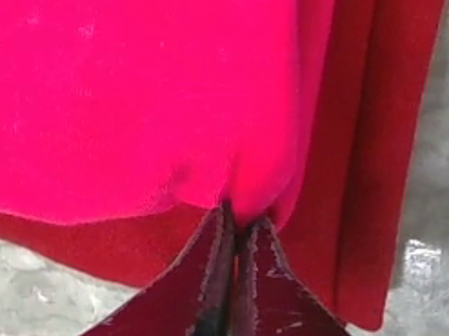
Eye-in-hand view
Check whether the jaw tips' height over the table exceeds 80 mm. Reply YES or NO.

NO

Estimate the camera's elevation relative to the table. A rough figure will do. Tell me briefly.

The camera is 164 mm above the table.

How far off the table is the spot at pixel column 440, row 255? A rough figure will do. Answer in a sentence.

Relative to the table, the height of the spot at pixel column 440, row 255 is 0 mm.

